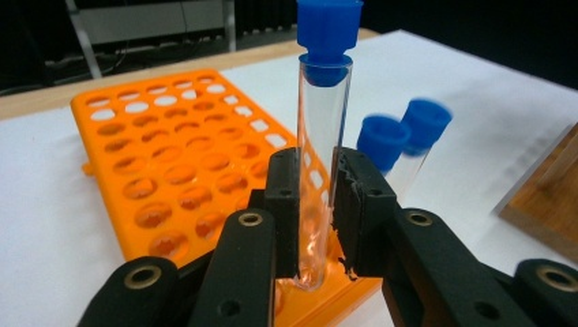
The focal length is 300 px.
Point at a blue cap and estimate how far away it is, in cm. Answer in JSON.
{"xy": [386, 132], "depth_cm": 9.9}
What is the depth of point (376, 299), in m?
0.176
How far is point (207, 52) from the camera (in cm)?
203.5
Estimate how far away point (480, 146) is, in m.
0.311
